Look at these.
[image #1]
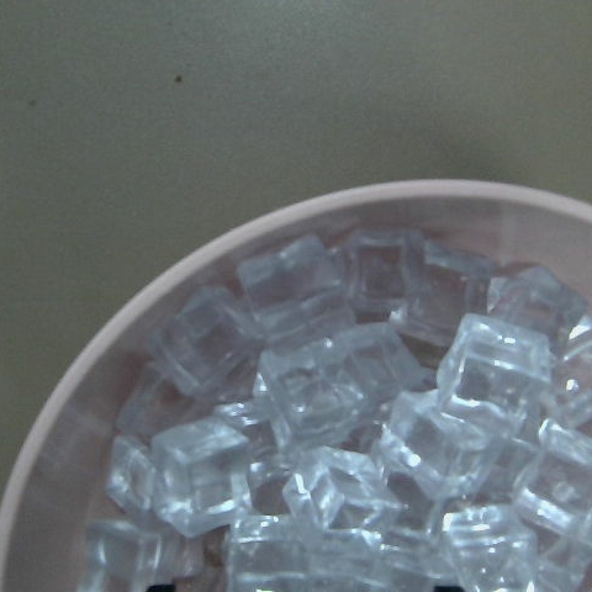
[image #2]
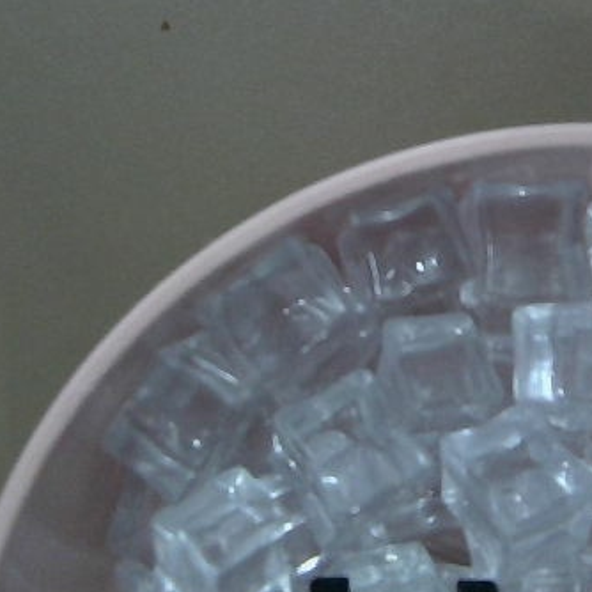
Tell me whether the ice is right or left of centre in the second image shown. right
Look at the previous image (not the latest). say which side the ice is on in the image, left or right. left
